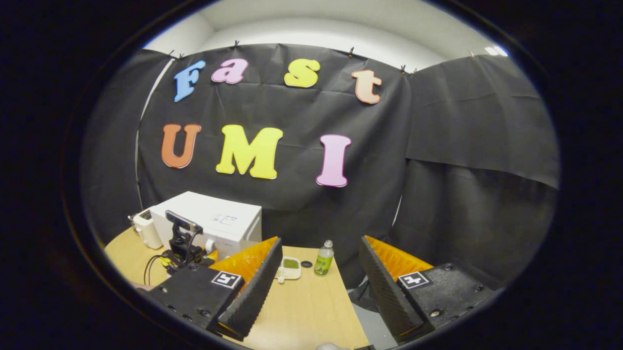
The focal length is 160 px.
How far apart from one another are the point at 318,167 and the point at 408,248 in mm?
751

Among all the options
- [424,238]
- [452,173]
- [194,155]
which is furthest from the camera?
[194,155]

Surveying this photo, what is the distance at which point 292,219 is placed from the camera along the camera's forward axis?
2.892 ft

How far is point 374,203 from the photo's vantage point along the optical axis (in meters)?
0.891

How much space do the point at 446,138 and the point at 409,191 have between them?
0.413 m

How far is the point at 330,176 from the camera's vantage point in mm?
864

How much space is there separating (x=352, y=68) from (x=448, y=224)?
1.146 metres

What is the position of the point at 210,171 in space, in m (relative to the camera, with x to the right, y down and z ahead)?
(-0.578, -0.025, 0.788)

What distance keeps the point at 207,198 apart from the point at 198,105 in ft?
2.023

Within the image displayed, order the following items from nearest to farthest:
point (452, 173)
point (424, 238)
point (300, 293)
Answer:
point (300, 293) < point (452, 173) < point (424, 238)

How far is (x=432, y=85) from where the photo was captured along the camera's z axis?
1.958 feet

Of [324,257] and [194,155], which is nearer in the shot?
[324,257]

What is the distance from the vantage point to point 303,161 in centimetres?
85.7

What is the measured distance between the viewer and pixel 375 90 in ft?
2.698

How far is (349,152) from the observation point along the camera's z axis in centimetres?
85.2

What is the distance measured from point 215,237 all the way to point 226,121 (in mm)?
713

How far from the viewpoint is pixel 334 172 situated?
863 millimetres

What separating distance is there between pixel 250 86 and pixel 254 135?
0.358m

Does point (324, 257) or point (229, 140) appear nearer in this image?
point (324, 257)

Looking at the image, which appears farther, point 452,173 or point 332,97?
point 332,97

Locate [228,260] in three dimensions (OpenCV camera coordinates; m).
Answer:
(-0.060, 0.069, 0.088)

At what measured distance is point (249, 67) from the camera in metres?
0.739

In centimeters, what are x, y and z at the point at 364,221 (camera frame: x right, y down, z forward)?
(31.9, 31.9, 90.3)
